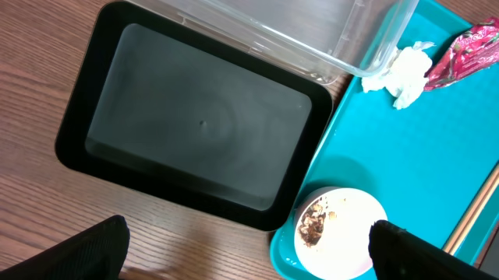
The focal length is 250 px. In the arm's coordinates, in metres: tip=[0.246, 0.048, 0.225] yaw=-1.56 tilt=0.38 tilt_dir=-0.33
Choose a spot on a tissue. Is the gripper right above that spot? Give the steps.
Tissue: at (401, 77)
Going straight down, the gripper lands at: (225, 149)
Error right in the image ≈ 0.216 m
Error up in the image ≈ 0.093 m
Image right, in the arm's axes = (cos(yaw), sin(yaw)) = (cos(-1.56), sin(-1.56)) = (0.011, -1.000)
Image up, in the arm's axes = (-sin(yaw), cos(yaw)) = (1.000, 0.011)
Move = error right * image right + error up * image up = 0.216 * (0.011, -1.000) + 0.093 * (1.000, 0.011) = (0.095, -0.215) m
New position = tip + move = (0.246, 0.048) + (0.095, -0.215) = (0.341, -0.167) m
Length of the move = sqrt(0.095^2 + (-0.215)^2) = 0.235 m
Lined up (within 0.02 m)? 0.235 >= 0.02, so no
